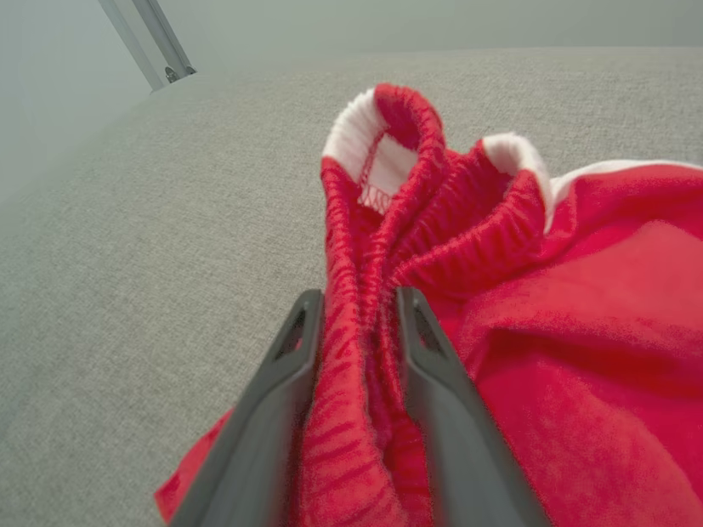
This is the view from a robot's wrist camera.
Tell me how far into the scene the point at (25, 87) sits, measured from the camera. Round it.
69 cm
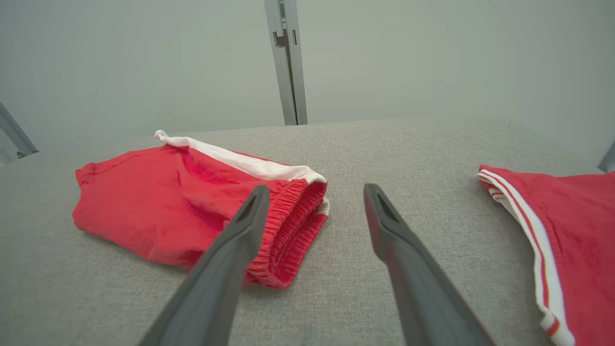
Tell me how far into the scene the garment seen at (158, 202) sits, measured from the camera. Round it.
25 cm
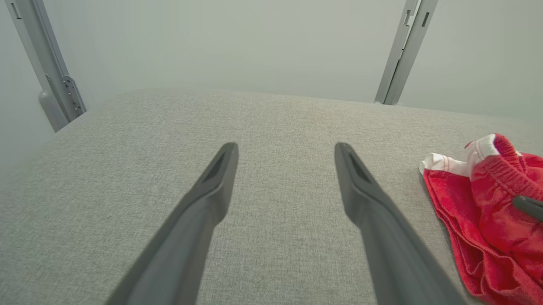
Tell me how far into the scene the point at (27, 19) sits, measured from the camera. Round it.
61 cm
